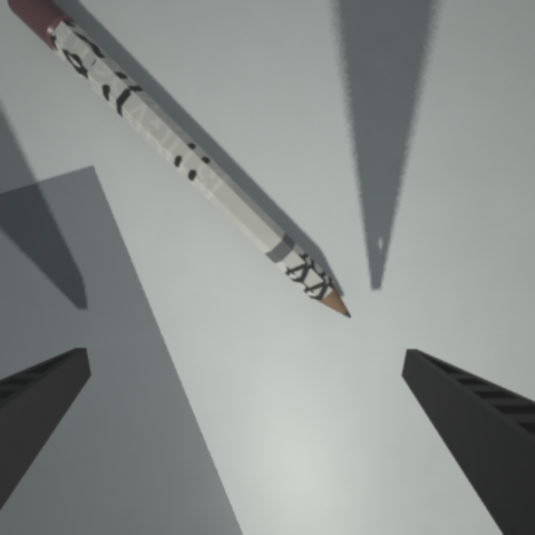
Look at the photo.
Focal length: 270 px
2 centimetres forward along the gripper axis — would that still leave it short of the point at 139,124?
no
lateral/vertical alignment correction for the pencil
(Unit: cm) No need to be exact. Spell it out.
left two centimetres, up seven centimetres
How far ahead of the fingertips is the pencil, measured along the gripper's pointing direction (cm)? No need to be exact. Spell it out.
one centimetre
If the jaws kept going straight ahead, would they pass within 5 centimetres of the point at 26,188?
no
What vertical offset, in the gripper frame, lies between the point at 139,124 and the gripper's approach axis (cm)? No need to be exact. Spell it out.
up seven centimetres
State the lateral offset of the point at 139,124 with respect to the gripper tips. (Unit: cm) No need to be exact. Spell it out.
left three centimetres
Moving forward 3 centimetres along where it's aimed, does the hand stay short of the point at 26,188?
no
